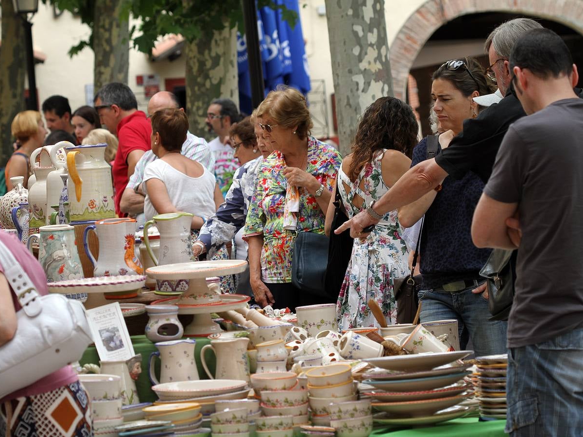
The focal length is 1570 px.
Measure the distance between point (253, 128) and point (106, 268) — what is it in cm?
599

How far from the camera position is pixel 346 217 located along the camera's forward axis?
7.88 m

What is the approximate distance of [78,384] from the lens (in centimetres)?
464

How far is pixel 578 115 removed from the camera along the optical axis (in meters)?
4.37

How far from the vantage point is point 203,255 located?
9.81 meters

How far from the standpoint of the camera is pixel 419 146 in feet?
22.9

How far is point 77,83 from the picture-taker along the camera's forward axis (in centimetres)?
2904

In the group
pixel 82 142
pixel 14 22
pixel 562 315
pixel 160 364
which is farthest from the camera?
pixel 14 22

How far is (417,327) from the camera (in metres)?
5.40

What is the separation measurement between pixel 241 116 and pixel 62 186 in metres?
8.64

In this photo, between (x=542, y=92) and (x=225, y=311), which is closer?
(x=542, y=92)

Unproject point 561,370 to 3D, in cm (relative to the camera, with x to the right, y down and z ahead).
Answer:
(75, 42, 433)

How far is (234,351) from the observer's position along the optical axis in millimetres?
5184

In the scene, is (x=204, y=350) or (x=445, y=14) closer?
(x=204, y=350)

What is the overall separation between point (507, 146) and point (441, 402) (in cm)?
80

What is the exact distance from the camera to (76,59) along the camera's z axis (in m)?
29.1

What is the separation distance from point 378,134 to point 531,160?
3362 millimetres

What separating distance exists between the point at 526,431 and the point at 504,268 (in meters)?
0.82

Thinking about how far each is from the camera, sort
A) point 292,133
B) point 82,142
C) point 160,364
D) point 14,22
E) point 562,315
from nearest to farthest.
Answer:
point 562,315
point 160,364
point 292,133
point 82,142
point 14,22

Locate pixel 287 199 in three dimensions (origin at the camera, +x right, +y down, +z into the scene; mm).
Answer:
(-19, -99, 8321)

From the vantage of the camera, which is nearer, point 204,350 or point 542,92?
point 542,92

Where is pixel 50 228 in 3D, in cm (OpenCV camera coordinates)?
(-86, 4, 558)

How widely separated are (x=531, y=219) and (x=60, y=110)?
10508 mm
